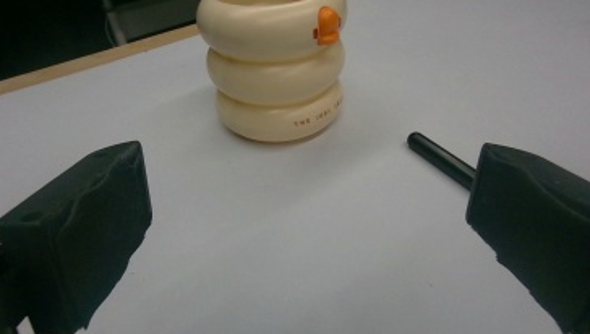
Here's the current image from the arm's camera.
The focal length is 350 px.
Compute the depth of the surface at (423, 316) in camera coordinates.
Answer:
16.4 centimeters
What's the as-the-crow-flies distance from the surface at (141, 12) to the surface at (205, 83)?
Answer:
151.1 centimeters
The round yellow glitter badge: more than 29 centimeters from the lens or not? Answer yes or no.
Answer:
not found
